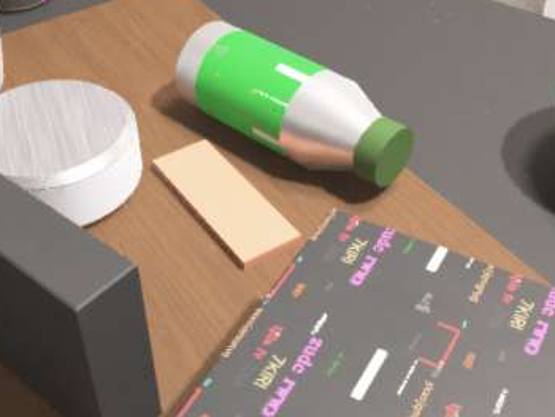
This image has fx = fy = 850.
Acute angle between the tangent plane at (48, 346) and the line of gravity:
0 degrees
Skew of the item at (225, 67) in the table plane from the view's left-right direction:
42 degrees
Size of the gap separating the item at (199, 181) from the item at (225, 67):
0.5 in
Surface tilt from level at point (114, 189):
90 degrees
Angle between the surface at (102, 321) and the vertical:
0 degrees
